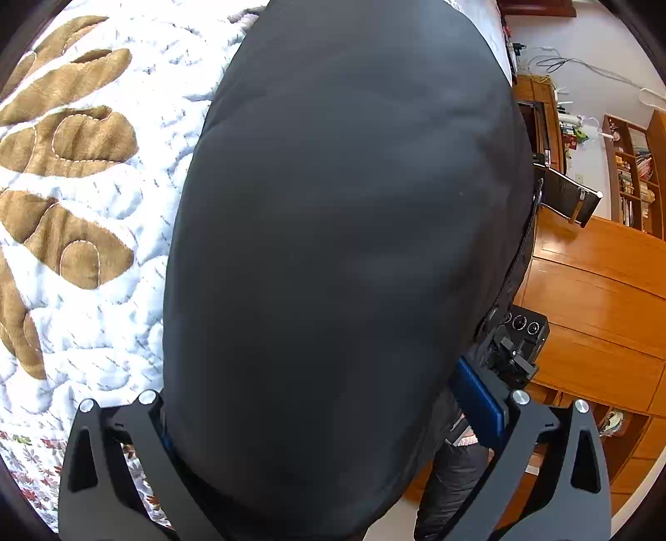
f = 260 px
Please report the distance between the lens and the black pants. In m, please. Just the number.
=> 0.075
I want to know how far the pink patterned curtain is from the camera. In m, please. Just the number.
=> no pink patterned curtain in view
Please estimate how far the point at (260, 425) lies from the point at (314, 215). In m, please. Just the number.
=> 0.070
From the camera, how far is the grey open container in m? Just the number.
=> not in this picture
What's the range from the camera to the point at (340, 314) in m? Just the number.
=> 0.075
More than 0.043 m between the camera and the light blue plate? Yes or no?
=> light blue plate not visible
